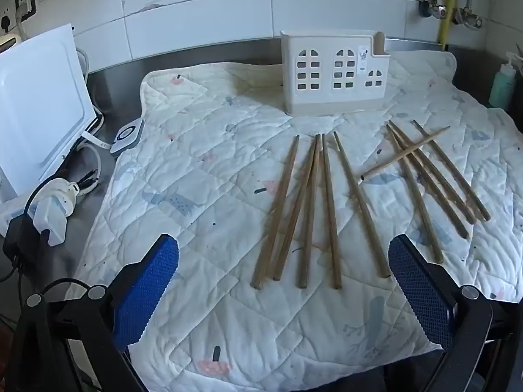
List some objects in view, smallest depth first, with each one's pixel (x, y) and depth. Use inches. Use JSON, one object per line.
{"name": "wooden chopstick", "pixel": [382, 266], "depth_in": 8.3}
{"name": "wooden chopstick", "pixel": [437, 253], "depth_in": 8.4}
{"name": "wooden chopstick", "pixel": [260, 272], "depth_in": 8.5}
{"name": "wooden chopstick", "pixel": [335, 257], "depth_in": 8.8}
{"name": "wooden chopstick", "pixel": [305, 260], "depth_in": 8.8}
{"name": "wooden chopstick", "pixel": [282, 256], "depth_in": 9.0}
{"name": "wooden chopstick", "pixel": [450, 191], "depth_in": 11.0}
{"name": "wooden chopstick", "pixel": [429, 182], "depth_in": 11.7}
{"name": "white plastic basket", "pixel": [325, 72], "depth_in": 16.2}

